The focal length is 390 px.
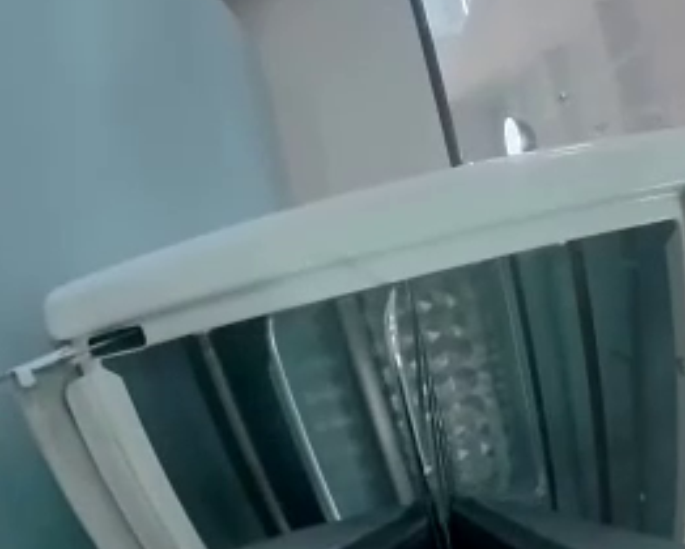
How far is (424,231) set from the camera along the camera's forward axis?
0.353ft

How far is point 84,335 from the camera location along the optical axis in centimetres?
13.4

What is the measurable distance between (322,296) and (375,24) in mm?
538

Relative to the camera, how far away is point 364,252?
11.2 centimetres

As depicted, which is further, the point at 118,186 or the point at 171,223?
the point at 171,223

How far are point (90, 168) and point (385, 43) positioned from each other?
0.455 m

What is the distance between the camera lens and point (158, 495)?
14.6cm

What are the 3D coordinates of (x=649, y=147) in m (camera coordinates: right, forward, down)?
(0.087, 0.091, -0.040)

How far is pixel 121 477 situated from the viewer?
5.34 inches

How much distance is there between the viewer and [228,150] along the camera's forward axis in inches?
15.51

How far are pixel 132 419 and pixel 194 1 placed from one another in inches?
15.91

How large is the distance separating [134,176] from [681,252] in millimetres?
284

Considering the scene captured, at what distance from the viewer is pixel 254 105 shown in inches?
19.48

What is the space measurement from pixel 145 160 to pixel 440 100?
40.8cm

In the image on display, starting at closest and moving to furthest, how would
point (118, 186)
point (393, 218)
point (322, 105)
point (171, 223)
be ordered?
point (393, 218) < point (118, 186) < point (171, 223) < point (322, 105)

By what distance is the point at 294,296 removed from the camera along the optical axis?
0.121 meters

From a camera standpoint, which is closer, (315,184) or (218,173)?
(218,173)

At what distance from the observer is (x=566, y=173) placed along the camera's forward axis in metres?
0.097

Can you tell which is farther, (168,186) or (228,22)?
(228,22)

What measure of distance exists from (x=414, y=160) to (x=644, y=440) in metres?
0.465

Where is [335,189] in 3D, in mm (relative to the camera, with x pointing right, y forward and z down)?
(-11, 557, -119)

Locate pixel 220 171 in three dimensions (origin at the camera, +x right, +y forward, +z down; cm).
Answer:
(-11.4, 36.8, -9.5)

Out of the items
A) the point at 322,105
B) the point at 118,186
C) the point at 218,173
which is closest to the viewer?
the point at 118,186
